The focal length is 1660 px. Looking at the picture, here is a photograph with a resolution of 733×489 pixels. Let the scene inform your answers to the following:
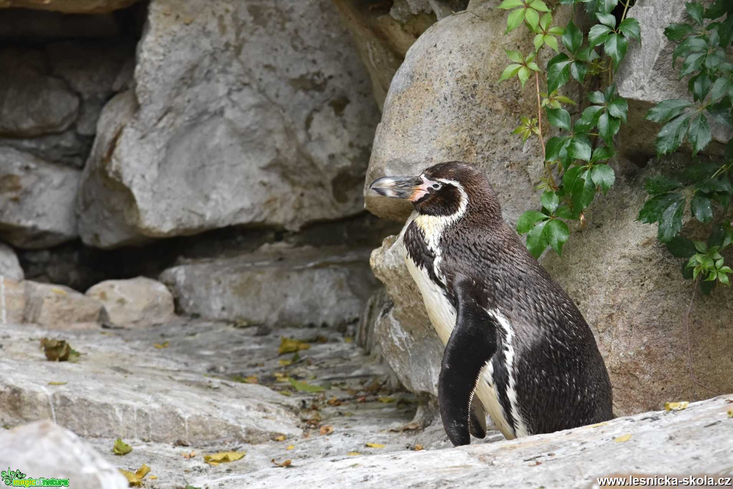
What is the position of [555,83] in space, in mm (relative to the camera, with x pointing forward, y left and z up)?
(6156, -701, 596)

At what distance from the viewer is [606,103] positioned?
6055 millimetres

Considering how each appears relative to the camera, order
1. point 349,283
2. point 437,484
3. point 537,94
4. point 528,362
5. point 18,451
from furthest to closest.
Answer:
point 349,283
point 537,94
point 528,362
point 437,484
point 18,451

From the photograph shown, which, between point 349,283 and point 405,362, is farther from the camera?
point 349,283

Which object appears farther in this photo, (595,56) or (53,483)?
(595,56)

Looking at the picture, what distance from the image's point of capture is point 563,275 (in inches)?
266

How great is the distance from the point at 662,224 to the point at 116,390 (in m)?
2.57

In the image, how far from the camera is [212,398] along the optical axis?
7480 millimetres

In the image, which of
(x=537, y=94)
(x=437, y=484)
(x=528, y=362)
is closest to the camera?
(x=437, y=484)

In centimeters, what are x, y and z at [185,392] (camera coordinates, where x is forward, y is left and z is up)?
(753, 82, -67)

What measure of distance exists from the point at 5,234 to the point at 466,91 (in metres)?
6.63

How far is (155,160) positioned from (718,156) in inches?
251

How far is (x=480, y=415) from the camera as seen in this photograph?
6.02 meters

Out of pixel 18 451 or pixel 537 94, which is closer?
pixel 18 451

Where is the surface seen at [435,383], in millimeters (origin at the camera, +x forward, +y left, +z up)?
(7312, -304, -610)

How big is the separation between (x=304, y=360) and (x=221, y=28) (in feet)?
10.0

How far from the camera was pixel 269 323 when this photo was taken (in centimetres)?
1155

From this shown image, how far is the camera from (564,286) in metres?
6.72

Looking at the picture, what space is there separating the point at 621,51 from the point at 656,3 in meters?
0.29

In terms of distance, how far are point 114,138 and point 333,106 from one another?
1.60m

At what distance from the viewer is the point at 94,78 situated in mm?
13117

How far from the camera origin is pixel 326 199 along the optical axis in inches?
492

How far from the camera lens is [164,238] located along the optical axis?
42.7 feet
